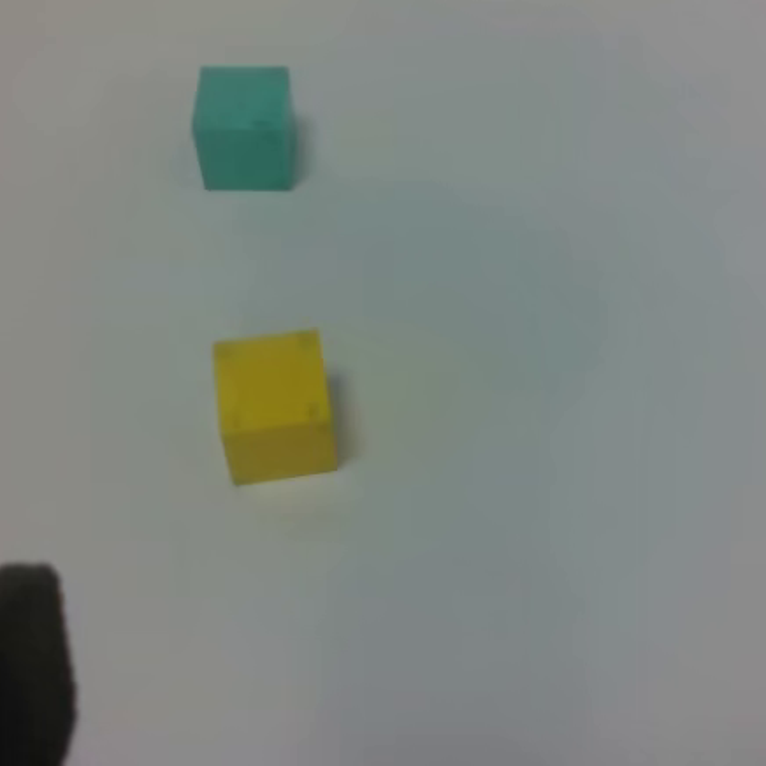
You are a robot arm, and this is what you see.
### What's the forward offset of the yellow cube @ (x=274, y=406) from the fingertips along the tool axis? Tell me briefly.
24 cm or so.

### Would the gripper have to move left or right to meet the teal cube @ (x=245, y=129)? Tell me briefly.
It's left for the teal cube @ (x=245, y=129).

### For this frame, decide whether the end effector is aligned with the yellow cube @ (x=274, y=406) to within 5 cm.
Nope

### Approach-axis distance from fingertips to the teal cube @ (x=245, y=129), please. Tell me briefly.
Estimated 37 cm.

